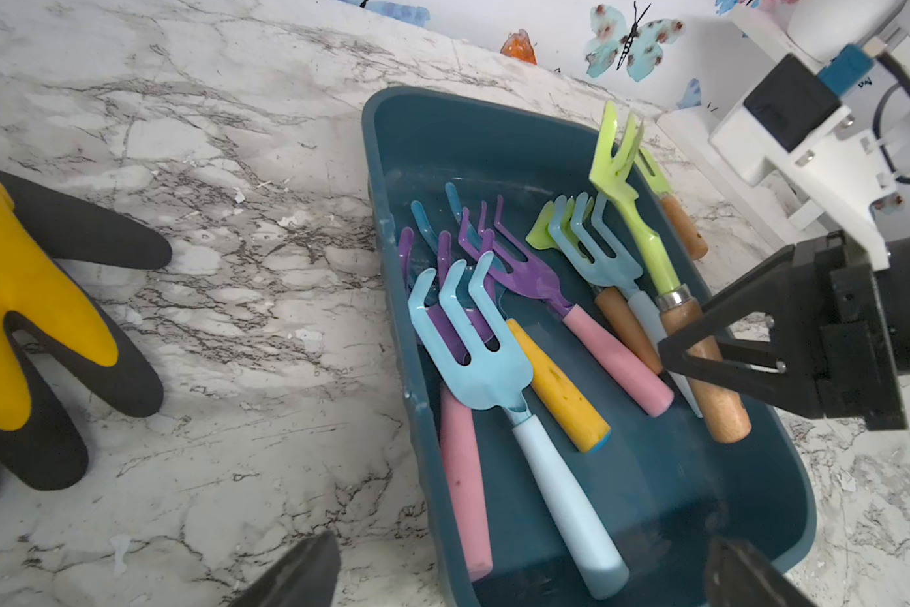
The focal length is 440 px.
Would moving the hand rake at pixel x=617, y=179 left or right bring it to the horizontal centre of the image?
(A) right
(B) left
B
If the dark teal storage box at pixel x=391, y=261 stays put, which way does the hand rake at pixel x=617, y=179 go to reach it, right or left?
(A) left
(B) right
A
